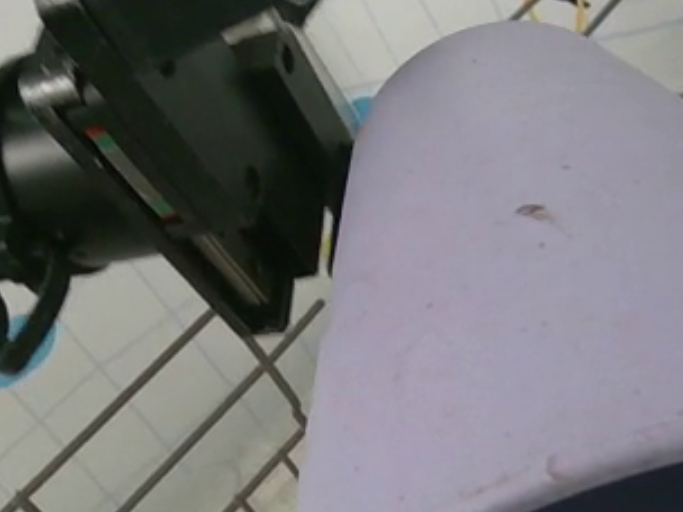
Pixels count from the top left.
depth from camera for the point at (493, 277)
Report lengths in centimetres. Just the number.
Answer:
8.6
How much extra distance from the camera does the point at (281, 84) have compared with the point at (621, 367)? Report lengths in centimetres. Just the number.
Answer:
15.3
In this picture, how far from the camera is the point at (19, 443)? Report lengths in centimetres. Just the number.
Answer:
76.0
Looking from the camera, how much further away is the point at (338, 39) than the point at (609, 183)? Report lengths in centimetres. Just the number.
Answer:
71.0
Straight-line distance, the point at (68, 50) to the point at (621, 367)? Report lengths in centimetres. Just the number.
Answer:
11.9
